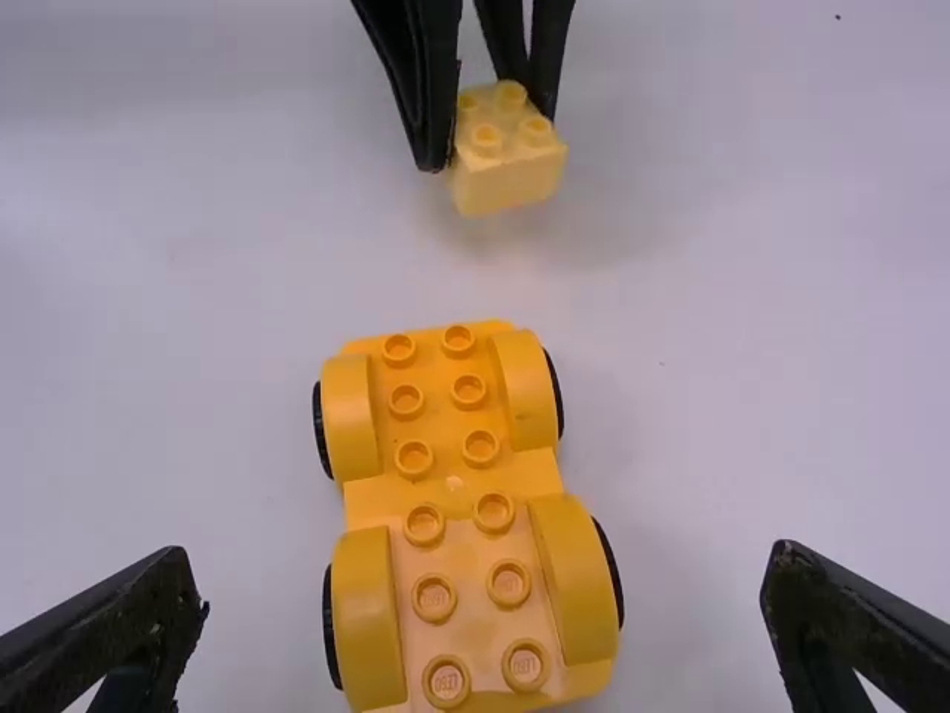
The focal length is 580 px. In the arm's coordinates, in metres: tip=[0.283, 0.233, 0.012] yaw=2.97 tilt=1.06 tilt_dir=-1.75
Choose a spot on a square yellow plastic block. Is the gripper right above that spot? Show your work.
Square yellow plastic block: at (509, 156)
Going straight down, the gripper lands at: (479, 616)
Gap right in the picture ≈ 0.010 m
Gap up in the picture ≈ 0.119 m
Picture right, in the arm's axes = (cos(yaw), sin(yaw)) = (cos(2.97), sin(2.97)) = (-0.985, 0.171)
Picture up, in the arm's axes = (-sin(yaw), cos(yaw)) = (-0.171, -0.985)
Move = gap right × picture right + gap up × picture up = 0.010 × (-0.985, 0.171) + 0.119 × (-0.171, -0.985) = (-0.030, -0.116) m
Target = tip + move = (0.283, 0.233) + (-0.030, -0.116) = (0.253, 0.117) m
Distance to move = √((-0.030)² + (-0.116)²) = 0.120 m
Lined up (within 0.02 m)? 0.120 ≥ 0.02, so no
